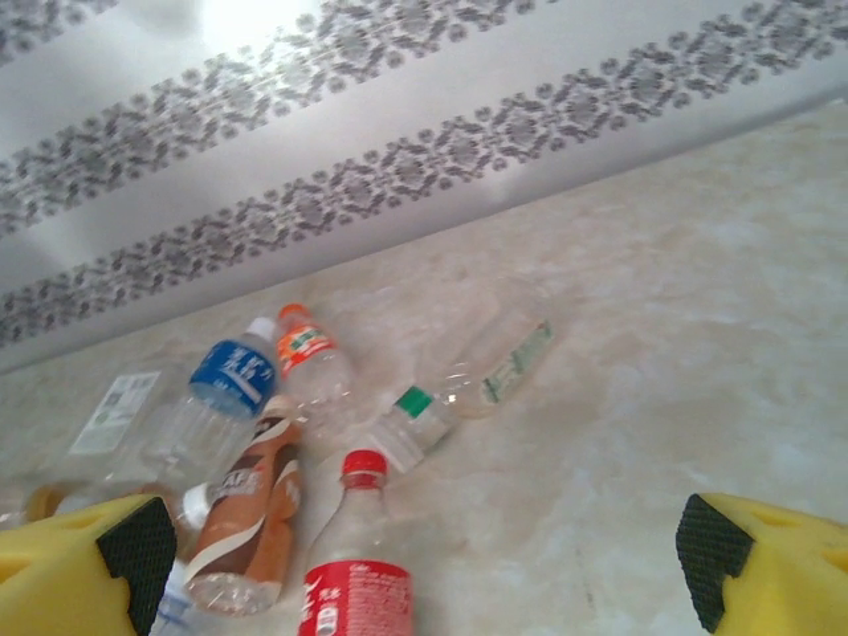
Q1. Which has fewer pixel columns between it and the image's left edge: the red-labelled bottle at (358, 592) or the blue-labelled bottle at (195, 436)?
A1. the blue-labelled bottle

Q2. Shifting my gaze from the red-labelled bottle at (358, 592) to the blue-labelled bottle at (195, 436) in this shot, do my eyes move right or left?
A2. left

